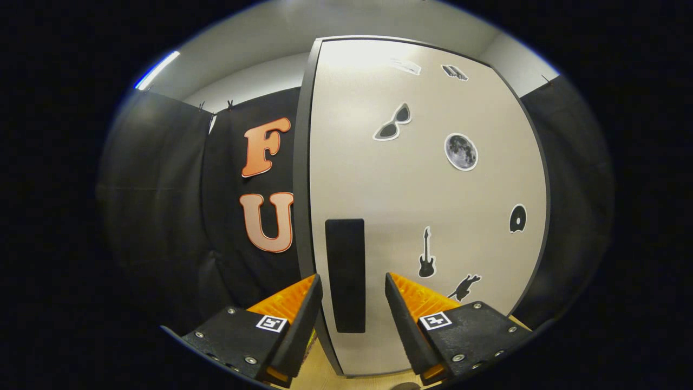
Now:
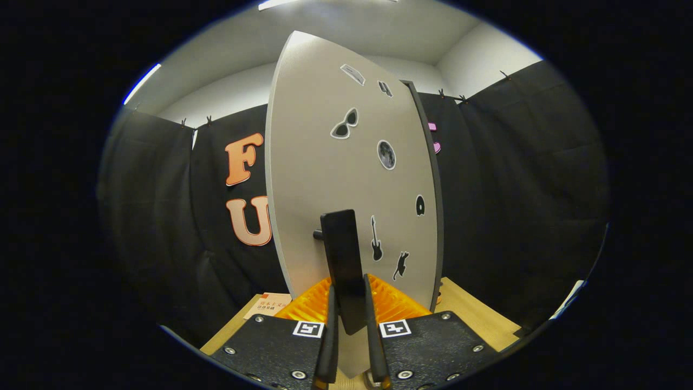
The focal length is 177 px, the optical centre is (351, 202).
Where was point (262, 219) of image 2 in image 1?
[282, 221]
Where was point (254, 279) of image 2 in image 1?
[266, 288]
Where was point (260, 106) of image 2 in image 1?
[291, 89]
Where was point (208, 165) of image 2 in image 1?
[224, 155]
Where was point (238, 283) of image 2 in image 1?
[247, 290]
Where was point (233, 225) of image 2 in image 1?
[245, 224]
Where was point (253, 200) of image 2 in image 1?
[273, 197]
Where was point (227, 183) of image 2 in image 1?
[243, 174]
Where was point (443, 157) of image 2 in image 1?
hidden
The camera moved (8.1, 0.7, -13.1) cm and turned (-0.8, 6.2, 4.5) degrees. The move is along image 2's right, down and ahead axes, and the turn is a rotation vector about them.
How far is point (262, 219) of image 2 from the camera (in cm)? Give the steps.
Match in image 1: (282, 221)
Lens distortion: too large to triangulate
Depth ≈ 82.8 cm
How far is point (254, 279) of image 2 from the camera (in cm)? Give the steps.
Match in image 1: (266, 288)
Lens distortion: too large to triangulate
Depth ≈ 83.2 cm
